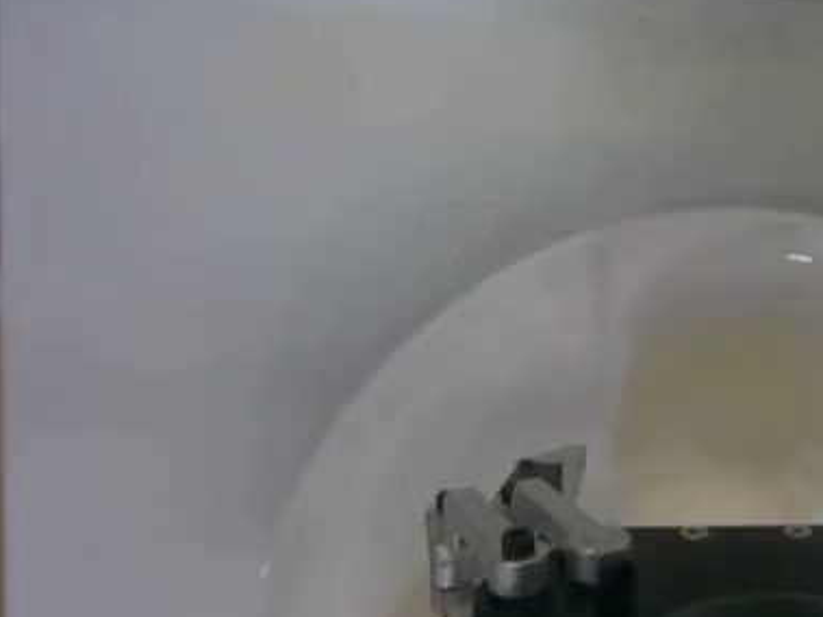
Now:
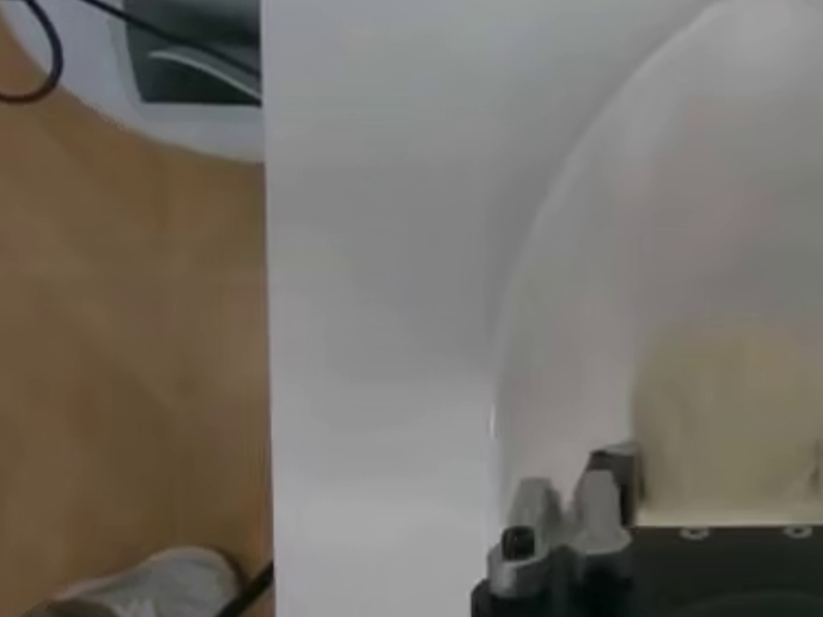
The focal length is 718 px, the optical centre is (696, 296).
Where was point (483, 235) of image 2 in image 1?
[244, 507]
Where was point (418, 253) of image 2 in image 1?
[175, 530]
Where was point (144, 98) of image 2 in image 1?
out of view
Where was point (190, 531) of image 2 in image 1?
out of view
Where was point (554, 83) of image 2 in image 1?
[312, 358]
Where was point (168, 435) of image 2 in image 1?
out of view
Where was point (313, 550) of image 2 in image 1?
out of view
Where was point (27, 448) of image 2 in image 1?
out of view
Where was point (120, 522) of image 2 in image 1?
out of view
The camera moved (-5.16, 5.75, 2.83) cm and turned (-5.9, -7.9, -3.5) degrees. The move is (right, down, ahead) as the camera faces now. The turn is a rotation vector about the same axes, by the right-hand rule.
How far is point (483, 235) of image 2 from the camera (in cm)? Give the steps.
Same point in image 1: (244, 507)
Lens distortion: small
Without the rotation = (244, 507) rotated by (5.9, 7.9, 3.5) degrees = (371, 394)
Shift in y = 394 - 235 = 159 px
Pixels from centre = 394 - 296 = 98 px
Depth = (focal length × move down - pixels from centre × move ahead) / shift = (718 × 5.75 - 98 × 2.83) / 159 = (4128.5 - 277.34) / 159 = 3851.16 / 159 = 24.2 cm
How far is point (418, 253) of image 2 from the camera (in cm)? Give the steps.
Same point in image 1: (175, 530)
Lens distortion: small
Without the rotation = (175, 530) rotated by (5.9, 7.9, 3.5) degrees = (314, 409)
Shift in y = 409 - 253 = 156 px
Pixels from centre = 409 - 296 = 113 px
Depth = (focal length × move down - pixels from centre × move ahead) / shift = (718 × 5.75 - 113 × 2.83) / 156 = (4128.5 - 319.79) / 156 = 3808.71 / 156 = 24.4 cm
